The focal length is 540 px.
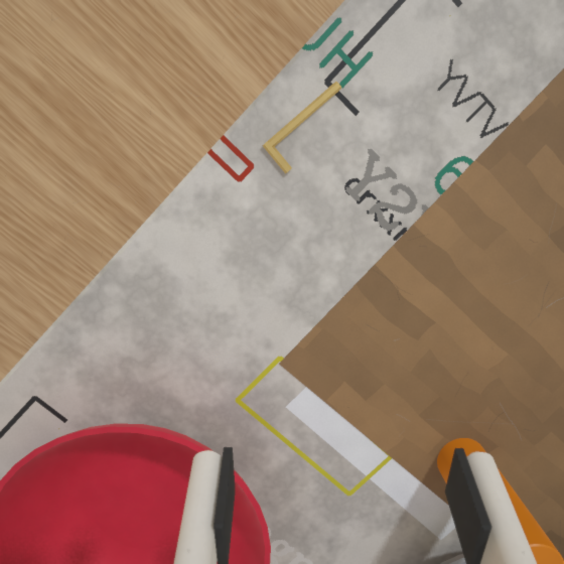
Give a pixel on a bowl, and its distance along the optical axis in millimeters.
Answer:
(113, 501), 309 millimeters

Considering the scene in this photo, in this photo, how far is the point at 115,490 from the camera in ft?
1.007

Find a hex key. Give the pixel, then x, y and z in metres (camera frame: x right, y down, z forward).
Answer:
(295, 124), at (0.007, -0.076, 0.261)

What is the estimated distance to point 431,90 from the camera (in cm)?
26.3

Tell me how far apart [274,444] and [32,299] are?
1103mm

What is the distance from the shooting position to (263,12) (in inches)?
44.00

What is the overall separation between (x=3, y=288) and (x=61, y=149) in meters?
0.350

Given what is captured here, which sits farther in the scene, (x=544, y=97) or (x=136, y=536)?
(x=136, y=536)

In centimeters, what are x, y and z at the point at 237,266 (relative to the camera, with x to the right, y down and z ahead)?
(-2.3, -0.8, 28.1)

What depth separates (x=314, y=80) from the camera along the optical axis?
260mm

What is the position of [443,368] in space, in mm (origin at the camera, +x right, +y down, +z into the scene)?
(89, 48, 300)

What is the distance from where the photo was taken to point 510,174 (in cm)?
27.4

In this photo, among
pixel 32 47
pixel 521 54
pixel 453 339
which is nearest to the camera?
pixel 521 54

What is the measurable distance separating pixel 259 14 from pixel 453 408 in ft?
3.391

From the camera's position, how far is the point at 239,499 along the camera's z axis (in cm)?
29.1

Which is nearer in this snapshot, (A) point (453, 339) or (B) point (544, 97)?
(B) point (544, 97)

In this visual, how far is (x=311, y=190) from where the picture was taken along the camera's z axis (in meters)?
0.273

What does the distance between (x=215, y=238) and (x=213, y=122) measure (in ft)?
3.130

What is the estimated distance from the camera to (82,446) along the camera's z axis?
28.6cm
